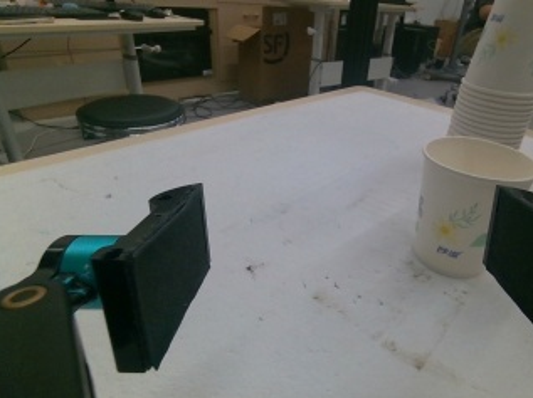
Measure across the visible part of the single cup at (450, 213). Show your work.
Physical span ~ 10.0 cm
Edges: (421, 261), (494, 142)
Span in pixels = sqrt((494 - 421)**2 + (261 - 142)**2) = 140 px
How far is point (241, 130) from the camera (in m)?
0.472
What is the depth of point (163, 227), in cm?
7.7
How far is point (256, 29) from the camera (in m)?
2.348
